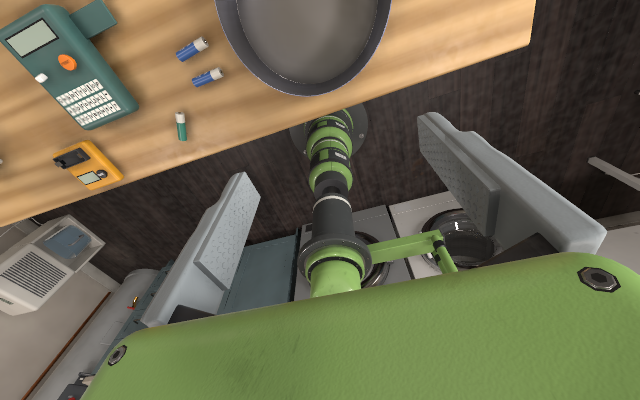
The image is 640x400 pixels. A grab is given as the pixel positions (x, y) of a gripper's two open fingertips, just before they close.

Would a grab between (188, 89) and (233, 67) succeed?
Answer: Yes

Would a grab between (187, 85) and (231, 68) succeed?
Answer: Yes

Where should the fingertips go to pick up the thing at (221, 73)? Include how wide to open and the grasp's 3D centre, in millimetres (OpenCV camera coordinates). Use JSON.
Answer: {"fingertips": [[201, 64], [215, 89]], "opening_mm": 38, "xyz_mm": [-179, -198, 379]}

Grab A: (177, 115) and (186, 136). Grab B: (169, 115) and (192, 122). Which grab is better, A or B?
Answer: B

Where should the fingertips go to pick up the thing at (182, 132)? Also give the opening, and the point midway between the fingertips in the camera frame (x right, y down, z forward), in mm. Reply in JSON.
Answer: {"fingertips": [[170, 123], [193, 128]], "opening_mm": 40, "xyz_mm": [-251, -133, 428]}

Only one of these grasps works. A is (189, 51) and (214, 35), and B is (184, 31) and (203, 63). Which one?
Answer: B

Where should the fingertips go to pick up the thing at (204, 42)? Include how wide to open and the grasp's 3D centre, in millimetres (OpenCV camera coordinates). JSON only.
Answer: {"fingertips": [[182, 35], [201, 62]], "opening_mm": 39, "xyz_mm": [-194, -228, 358]}

